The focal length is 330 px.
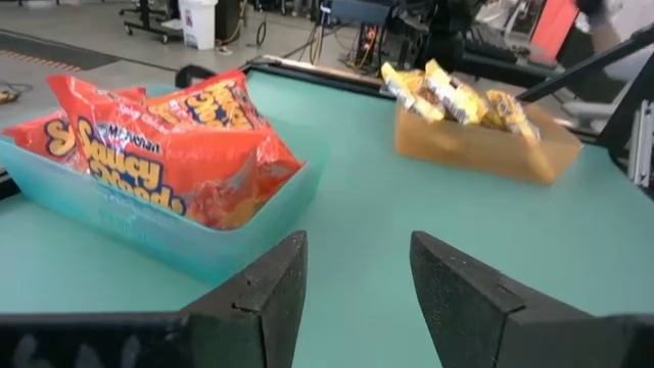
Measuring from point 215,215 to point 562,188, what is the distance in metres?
0.473

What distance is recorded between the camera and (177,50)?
367.6cm

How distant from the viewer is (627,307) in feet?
0.951

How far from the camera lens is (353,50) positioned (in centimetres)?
390.1

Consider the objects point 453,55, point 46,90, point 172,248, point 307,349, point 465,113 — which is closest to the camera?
point 307,349

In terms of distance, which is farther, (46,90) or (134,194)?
(46,90)

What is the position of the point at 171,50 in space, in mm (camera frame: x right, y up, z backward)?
(-1777, 1532, -3680)

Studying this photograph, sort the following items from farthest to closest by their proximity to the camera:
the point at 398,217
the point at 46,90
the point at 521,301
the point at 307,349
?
the point at 46,90 > the point at 398,217 > the point at 307,349 > the point at 521,301

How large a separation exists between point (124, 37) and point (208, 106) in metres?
4.491

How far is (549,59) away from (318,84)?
80.2 cm

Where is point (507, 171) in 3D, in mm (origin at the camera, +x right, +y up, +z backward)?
(251, 23, -466)

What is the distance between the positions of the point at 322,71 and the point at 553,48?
475.5cm

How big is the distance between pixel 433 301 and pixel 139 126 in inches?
8.49

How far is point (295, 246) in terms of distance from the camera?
91 mm

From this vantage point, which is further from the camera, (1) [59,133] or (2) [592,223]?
(2) [592,223]

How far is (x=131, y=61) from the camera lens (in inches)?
126.25

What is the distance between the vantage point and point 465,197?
41.0cm

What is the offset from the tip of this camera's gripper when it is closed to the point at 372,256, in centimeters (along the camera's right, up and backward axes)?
(2.8, -4.3, -18.9)

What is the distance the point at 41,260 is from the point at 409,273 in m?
0.295

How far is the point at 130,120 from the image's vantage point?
219 mm

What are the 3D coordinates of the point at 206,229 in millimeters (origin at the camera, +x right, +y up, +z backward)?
(-89, -30, -239)

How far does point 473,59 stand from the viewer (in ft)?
3.108

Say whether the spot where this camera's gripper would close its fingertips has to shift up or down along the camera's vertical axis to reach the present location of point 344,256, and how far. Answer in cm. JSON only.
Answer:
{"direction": "down", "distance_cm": 4.2}

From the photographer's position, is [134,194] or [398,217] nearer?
[134,194]

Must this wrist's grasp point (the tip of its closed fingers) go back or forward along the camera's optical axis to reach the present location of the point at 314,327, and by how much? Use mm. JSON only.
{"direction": "forward", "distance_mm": 123}

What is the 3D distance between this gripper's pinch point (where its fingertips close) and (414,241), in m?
0.018

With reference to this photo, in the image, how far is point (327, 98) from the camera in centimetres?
62.5
